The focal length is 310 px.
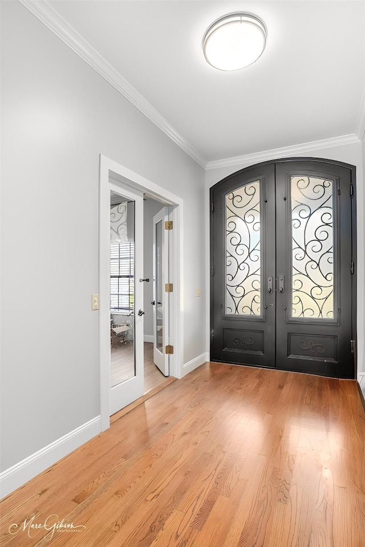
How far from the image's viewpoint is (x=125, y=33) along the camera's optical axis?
7.05 feet

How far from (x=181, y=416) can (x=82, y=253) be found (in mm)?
1611

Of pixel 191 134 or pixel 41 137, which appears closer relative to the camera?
pixel 41 137

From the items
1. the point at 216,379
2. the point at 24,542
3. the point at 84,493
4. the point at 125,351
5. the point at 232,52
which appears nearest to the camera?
the point at 24,542

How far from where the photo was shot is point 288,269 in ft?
13.2

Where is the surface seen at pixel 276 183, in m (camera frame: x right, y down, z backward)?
(1.23, -1.17, -4.09)

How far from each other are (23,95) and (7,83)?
0.11 metres

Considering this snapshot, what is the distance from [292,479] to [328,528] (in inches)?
14.6

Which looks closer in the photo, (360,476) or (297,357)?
(360,476)

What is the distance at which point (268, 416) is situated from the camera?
2.69 meters

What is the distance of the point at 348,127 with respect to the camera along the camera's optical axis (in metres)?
3.52

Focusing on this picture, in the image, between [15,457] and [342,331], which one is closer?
[15,457]

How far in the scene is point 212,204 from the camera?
4.54 m

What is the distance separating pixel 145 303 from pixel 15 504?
4629 millimetres

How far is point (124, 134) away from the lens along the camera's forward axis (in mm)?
2756

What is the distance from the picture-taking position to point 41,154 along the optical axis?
1929mm

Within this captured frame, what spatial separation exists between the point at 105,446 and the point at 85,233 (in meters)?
1.53

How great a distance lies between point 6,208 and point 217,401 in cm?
244

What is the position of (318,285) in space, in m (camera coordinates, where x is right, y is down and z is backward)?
(1.69, 0.15, -3.88)

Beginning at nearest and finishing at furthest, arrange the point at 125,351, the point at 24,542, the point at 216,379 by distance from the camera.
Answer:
the point at 24,542 → the point at 125,351 → the point at 216,379

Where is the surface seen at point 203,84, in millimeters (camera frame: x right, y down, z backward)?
(180, -1637, -2701)

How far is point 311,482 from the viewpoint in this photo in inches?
71.9

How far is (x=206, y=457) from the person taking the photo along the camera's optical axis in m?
2.10
